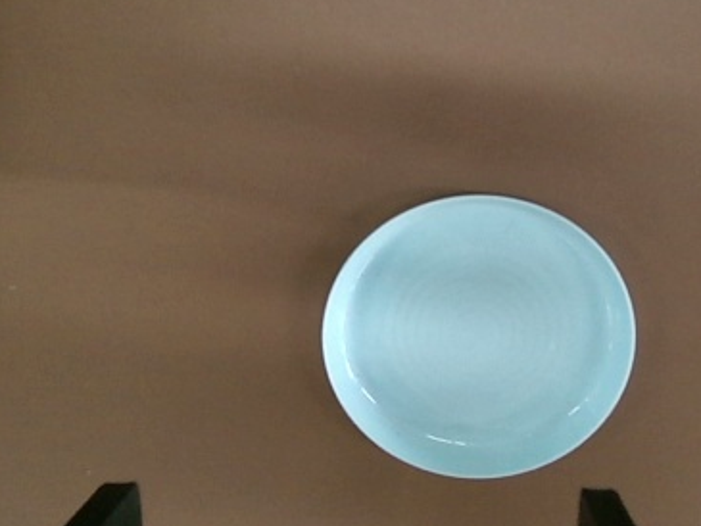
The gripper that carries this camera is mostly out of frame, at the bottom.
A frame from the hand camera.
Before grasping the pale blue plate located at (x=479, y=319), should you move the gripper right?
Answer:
Yes.
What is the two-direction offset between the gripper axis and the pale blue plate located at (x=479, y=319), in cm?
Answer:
right by 5.1 and down by 2.6
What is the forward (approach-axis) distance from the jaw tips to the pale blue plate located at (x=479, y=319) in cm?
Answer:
29.0
